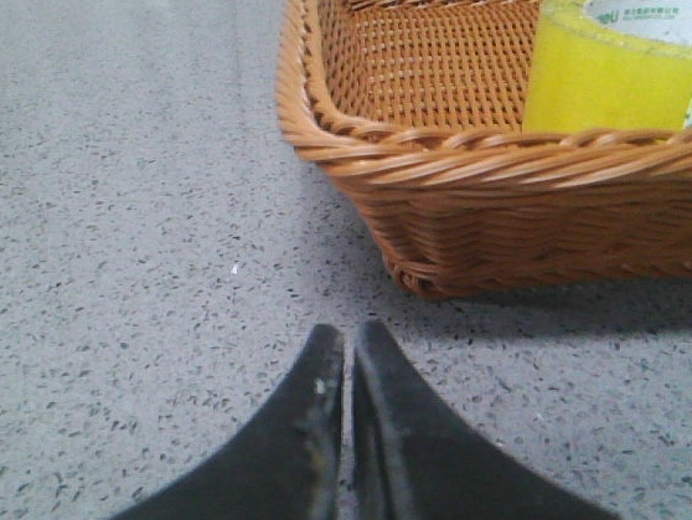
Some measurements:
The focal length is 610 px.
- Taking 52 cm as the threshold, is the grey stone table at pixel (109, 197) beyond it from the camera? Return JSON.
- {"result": false}
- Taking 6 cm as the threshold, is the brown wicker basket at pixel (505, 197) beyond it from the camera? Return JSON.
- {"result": true}
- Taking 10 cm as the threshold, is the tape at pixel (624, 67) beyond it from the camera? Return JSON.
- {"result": true}
